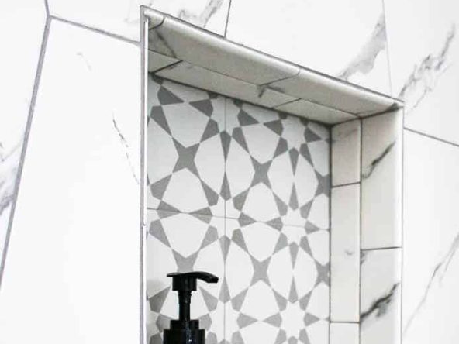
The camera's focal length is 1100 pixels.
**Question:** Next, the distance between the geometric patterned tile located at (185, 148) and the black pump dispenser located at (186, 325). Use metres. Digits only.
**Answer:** 0.147

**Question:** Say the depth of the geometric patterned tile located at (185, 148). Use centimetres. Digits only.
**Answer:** 80.7

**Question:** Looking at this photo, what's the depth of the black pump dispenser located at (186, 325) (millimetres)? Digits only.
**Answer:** 733

